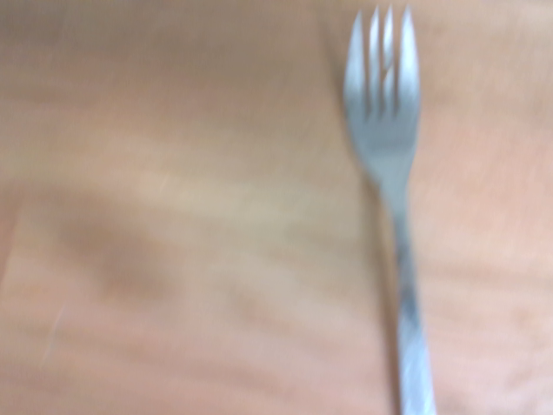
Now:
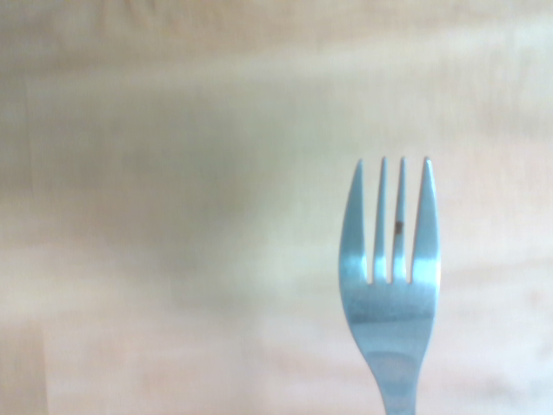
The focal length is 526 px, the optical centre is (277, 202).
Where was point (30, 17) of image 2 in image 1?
out of view
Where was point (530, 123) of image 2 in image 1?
out of view
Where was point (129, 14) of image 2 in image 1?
out of view
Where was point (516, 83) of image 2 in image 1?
out of view
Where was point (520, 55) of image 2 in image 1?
out of view
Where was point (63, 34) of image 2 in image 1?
out of view
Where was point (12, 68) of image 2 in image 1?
out of view
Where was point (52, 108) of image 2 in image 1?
out of view
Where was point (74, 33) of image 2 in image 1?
out of view
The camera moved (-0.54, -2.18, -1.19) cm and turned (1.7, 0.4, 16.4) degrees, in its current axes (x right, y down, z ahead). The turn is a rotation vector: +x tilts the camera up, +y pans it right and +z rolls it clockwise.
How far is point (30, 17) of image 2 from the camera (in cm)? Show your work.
Same point in image 1: out of view, so can't triangulate
Depth ≈ 24.7 cm
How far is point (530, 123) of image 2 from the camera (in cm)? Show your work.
Same point in image 1: out of view, so can't triangulate
Depth ≈ 24.9 cm
